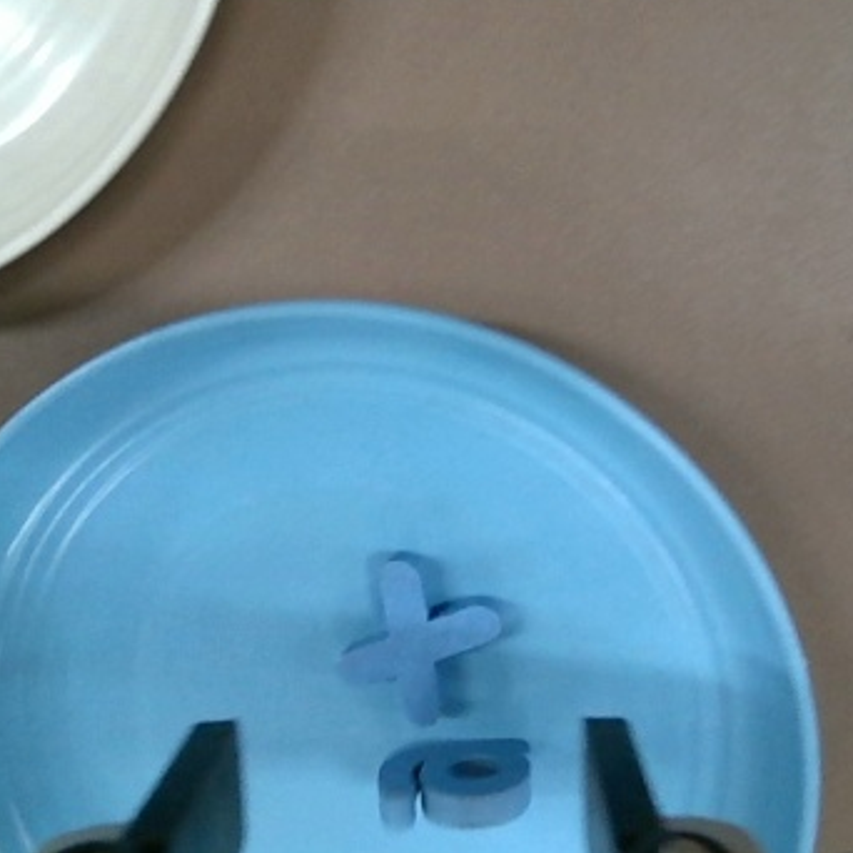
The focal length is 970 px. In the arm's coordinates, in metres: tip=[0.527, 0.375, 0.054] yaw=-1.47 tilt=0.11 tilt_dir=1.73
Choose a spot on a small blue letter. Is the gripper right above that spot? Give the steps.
Small blue letter: pixel (457, 781)
Where the gripper would land: (445, 656)
Error right in the image ≈ 0.002 m
Error up in the image ≈ -0.026 m
Image right, in the arm's axes = (cos(yaw), sin(yaw)) = (cos(-1.47), sin(-1.47)) = (0.101, -0.995)
Image up, in the arm's axes = (-sin(yaw), cos(yaw)) = (0.995, 0.101)
Move = error right * image right + error up * image up = 0.002 * (0.101, -0.995) + (-0.026) * (0.995, 0.101) = (-0.026, -0.005) m
New position = tip + move = (0.527, 0.375) + (-0.026, -0.005) = (0.501, 0.370) m
Length of the move = sqrt((-0.026)^2 + (-0.005)^2) = 0.026 m
Lined up (within 0.02 m)? 0.026 >= 0.02, so no
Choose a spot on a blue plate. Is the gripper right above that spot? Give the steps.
Blue plate: pixel (148, 552)
Where the gripper would land: (445, 656)
Error right in the image ≈ -0.067 m
Error up in the image ≈ 0.022 m
Image right, in the arm's axes = (cos(yaw), sin(yaw)) = (cos(-1.47), sin(-1.47)) = (0.101, -0.995)
Image up, in the arm's axes = (-sin(yaw), cos(yaw)) = (0.995, 0.101)
Move = error right * image right + error up * image up = -0.067 * (0.101, -0.995) + 0.022 * (0.995, 0.101) = (0.015, 0.069) m
New position = tip + move = (0.527, 0.375) + (0.015, 0.069) = (0.542, 0.444) m
Length of the move = sqrt(0.015^2 + 0.069^2) = 0.071 m
Lined up (within 0.02 m)? 0.071 >= 0.02, so no
